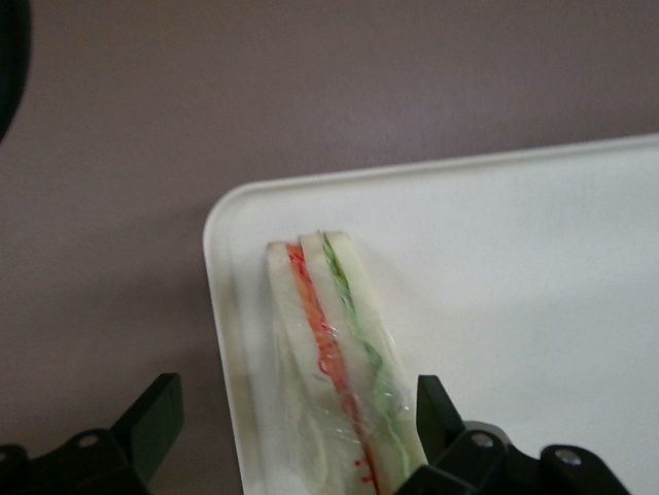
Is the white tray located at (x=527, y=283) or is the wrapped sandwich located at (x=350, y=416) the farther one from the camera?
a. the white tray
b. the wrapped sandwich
a. the white tray
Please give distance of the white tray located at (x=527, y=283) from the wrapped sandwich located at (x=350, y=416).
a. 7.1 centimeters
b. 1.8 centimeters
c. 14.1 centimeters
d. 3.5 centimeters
c. 14.1 centimeters
